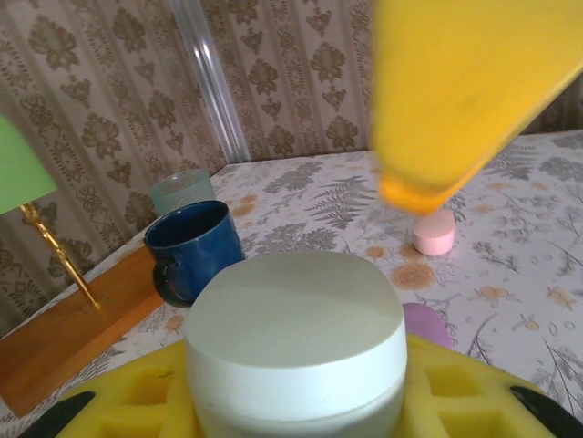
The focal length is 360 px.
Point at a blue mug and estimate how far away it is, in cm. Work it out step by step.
Position in the image: (194, 246)
Edges: (154, 267), (238, 237)
Size in pixels = √((238 − 154)² + (267 − 237)²) = 89 px
Real size ≈ 8.7 cm
Depth = focal length × real size / size in pixels = 360 × 8.7 / 89 = 35.2 cm
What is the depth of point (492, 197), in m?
0.413
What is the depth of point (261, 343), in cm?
5.2
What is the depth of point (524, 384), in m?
0.062
